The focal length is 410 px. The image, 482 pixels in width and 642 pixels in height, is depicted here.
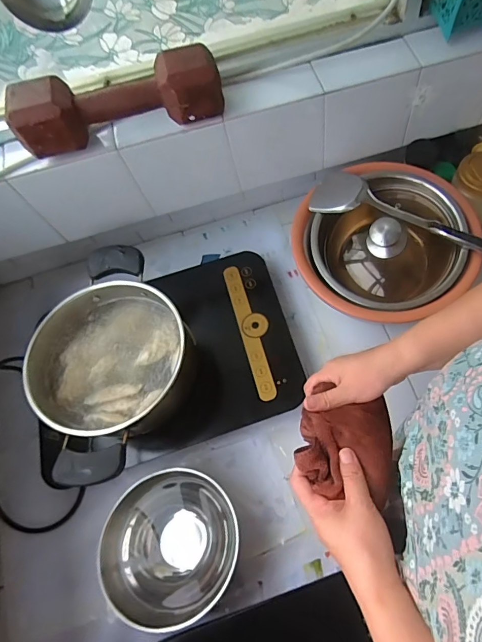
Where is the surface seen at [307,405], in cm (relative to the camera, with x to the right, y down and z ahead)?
(8.0, 9.3, 45.4)

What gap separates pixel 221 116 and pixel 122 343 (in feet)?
1.145

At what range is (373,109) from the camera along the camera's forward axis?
0.593 metres

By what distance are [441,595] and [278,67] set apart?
0.637 m

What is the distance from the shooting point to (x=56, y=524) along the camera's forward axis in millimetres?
670

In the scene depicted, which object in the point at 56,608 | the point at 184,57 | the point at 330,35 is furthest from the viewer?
the point at 56,608

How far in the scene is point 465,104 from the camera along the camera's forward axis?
0.612 m

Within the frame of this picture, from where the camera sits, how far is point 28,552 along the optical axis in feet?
2.178

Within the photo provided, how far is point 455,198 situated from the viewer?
0.637 metres

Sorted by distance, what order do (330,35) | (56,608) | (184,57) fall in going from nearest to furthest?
(184,57)
(330,35)
(56,608)

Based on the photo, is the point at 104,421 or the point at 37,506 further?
the point at 37,506

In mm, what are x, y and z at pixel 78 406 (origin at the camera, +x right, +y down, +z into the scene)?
(-211, 113, 598)

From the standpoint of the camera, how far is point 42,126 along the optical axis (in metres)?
0.509

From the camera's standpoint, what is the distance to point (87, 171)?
0.591 m

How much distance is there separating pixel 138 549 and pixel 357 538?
0.328 m

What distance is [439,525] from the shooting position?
0.296m

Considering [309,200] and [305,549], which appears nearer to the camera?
[305,549]

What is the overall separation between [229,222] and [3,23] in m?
0.439

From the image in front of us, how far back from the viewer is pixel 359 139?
2.120 feet

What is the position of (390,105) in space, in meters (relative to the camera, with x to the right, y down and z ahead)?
(0.239, -0.340, 0.592)

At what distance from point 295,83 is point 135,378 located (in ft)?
1.578

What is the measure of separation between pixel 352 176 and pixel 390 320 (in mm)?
259

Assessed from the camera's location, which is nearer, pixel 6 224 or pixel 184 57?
pixel 184 57
